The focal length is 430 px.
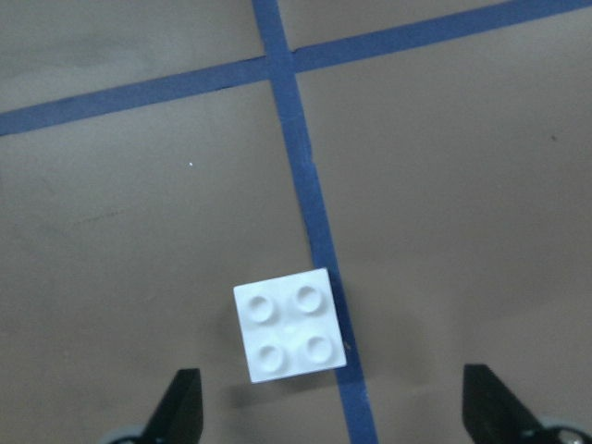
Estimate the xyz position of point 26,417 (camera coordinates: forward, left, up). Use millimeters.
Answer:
(160, 102, -73)

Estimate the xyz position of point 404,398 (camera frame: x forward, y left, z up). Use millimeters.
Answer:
(155, -38, -63)

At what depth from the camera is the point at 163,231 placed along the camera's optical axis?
0.165 m

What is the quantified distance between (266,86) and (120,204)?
73 mm

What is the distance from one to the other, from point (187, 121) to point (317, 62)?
0.056 metres

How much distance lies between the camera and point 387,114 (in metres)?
0.166

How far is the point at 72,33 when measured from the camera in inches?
6.88

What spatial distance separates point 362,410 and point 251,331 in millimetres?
52

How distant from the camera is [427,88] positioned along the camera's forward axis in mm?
166

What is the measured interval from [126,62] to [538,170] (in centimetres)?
16.6

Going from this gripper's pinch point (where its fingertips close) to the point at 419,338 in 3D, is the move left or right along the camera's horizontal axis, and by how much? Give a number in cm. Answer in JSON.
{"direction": "right", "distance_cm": 3.3}

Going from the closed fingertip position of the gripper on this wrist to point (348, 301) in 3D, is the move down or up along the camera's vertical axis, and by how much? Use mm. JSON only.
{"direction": "up", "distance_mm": 28}

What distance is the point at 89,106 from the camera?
0.562 feet

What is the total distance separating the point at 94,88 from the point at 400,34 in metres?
0.123

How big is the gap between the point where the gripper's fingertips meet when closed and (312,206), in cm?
6.4

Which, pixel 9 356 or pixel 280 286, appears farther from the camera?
pixel 9 356

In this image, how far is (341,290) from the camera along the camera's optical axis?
0.160 metres

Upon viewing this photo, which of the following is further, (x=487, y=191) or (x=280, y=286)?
(x=487, y=191)

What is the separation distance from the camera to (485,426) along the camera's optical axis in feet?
0.422

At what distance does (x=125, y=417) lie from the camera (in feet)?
0.520

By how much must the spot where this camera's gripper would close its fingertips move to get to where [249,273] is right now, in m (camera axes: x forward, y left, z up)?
(0.002, 0.030, 0.038)

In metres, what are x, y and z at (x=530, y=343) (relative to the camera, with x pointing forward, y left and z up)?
(0.155, -0.084, -0.044)

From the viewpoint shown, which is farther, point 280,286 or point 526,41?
point 526,41

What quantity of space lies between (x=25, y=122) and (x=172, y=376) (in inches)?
4.57

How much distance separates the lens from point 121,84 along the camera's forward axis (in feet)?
0.563
